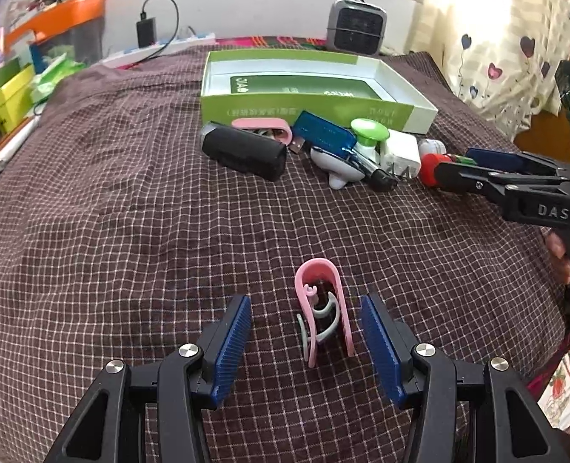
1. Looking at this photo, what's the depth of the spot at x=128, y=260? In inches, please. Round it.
5in
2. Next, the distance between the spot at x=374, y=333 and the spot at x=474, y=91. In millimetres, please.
693mm
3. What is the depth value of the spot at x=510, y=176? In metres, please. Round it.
0.11m
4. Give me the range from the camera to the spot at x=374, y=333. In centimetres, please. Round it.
9cm
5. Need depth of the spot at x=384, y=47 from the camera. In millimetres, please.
524mm
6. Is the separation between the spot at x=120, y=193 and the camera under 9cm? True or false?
false
